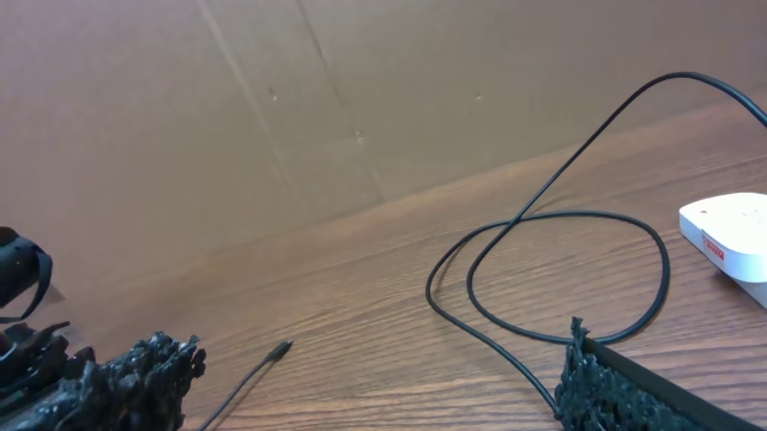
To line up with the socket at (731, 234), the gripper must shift right.
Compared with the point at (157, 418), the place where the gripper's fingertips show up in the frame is higher.
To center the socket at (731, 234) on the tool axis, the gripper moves 23.5 cm right and 4.9 cm down.
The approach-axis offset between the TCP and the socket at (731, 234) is 16.0 cm.
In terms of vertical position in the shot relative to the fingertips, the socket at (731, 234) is further up.
